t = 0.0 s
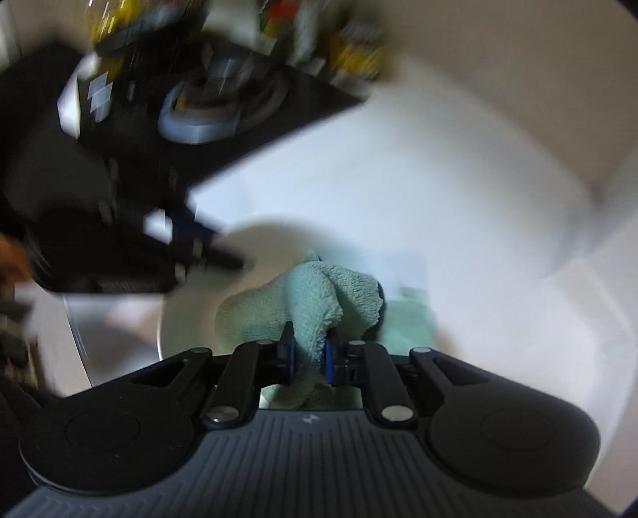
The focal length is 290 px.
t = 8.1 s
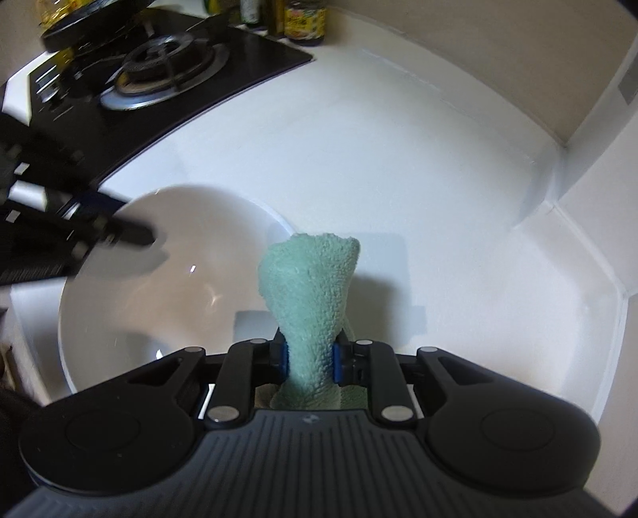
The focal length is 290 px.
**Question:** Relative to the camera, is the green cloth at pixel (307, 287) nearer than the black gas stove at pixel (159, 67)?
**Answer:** yep

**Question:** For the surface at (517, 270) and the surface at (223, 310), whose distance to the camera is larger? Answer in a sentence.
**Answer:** My answer is the surface at (517, 270).

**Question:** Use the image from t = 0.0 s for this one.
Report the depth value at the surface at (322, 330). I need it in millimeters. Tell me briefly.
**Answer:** About 109 mm from the camera.

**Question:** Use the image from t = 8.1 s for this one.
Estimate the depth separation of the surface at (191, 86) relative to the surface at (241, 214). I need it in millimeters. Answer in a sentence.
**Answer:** The gap is 150 mm.

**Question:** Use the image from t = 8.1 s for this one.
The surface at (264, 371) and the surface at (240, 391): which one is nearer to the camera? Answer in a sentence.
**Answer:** That would be the surface at (240, 391).

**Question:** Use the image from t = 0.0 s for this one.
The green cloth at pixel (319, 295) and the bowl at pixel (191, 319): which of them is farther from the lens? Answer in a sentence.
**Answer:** The bowl is further.

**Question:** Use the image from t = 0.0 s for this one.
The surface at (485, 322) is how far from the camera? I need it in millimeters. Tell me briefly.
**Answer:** Estimated at 251 mm.

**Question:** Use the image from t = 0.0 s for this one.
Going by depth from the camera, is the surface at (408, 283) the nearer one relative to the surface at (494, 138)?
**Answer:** yep

